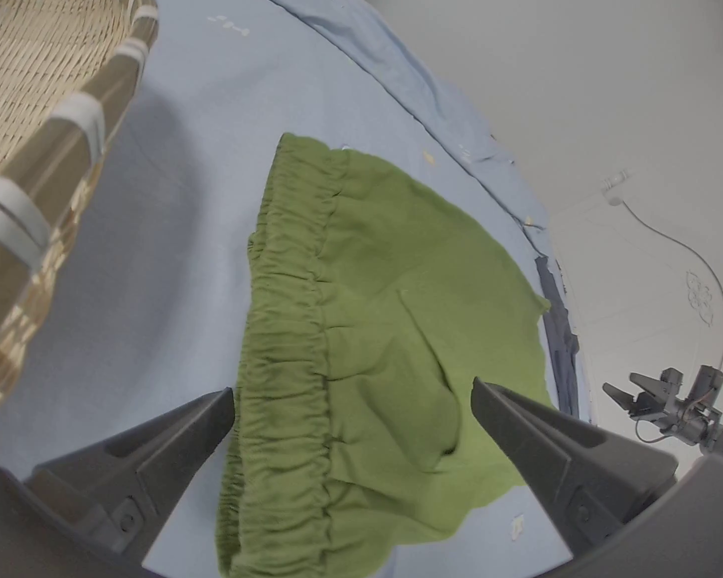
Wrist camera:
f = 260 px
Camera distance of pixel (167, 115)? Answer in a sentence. From the look of it, pixel (167, 115) is 11.2 centimetres from the camera.
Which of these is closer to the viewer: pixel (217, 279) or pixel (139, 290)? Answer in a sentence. Looking at pixel (217, 279) and pixel (139, 290), the camera sits closer to pixel (139, 290).
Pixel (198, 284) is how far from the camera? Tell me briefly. The depth of pixel (198, 284) is 10.7 centimetres.
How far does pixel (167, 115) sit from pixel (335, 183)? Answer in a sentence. The segment joining pixel (335, 183) and pixel (167, 115) has a length of 12.2 centimetres.
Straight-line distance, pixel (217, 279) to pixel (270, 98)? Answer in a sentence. Measured point to point, pixel (217, 279) and pixel (270, 98) are 17.2 centimetres apart.
